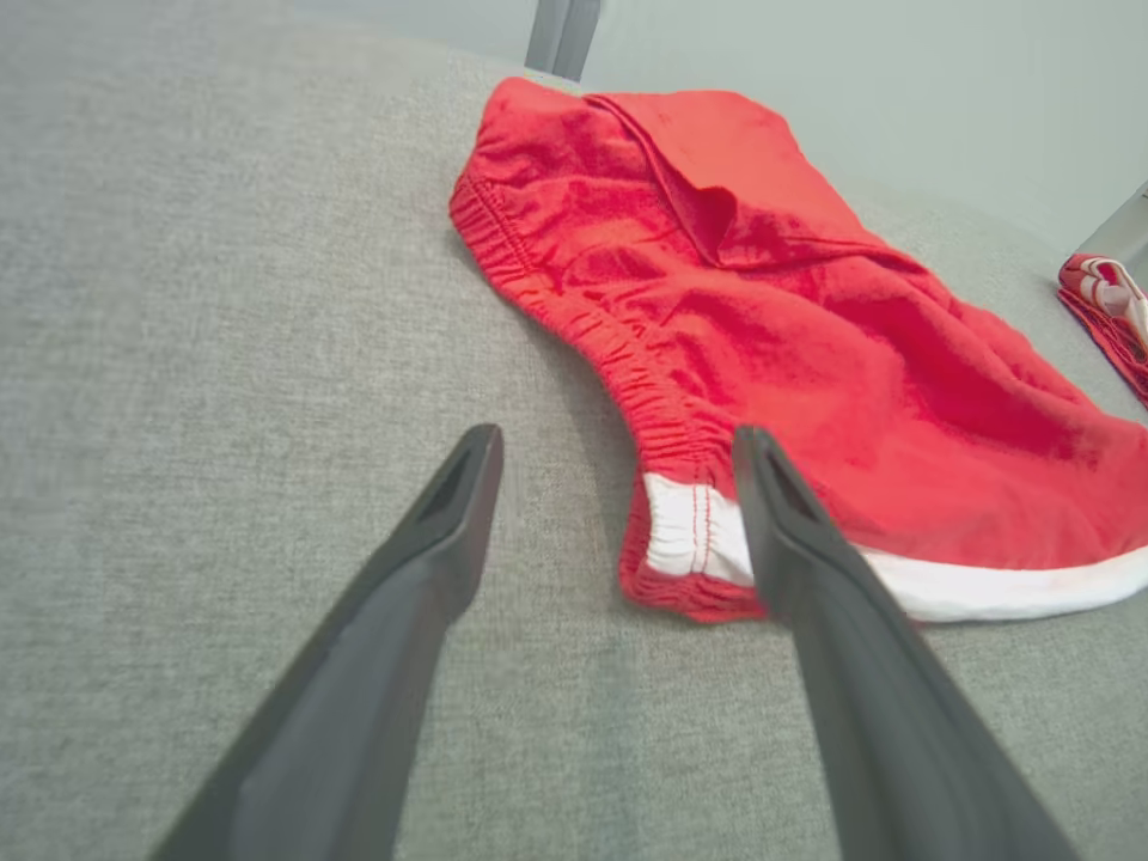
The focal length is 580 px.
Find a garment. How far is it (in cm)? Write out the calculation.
Pixel: (793, 324)
Edge pixels: (470, 157), (1008, 617)
Size in pixels = √((1008 - 470)² + (617 - 157)²) = 708 px
Physical size ≈ 24.4 cm
Depth = focal length × physical size / size in pixels = 580 × 24.4 / 708 = 20.0 cm
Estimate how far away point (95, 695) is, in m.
0.106
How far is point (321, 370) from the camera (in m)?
0.159
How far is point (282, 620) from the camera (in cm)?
12.3
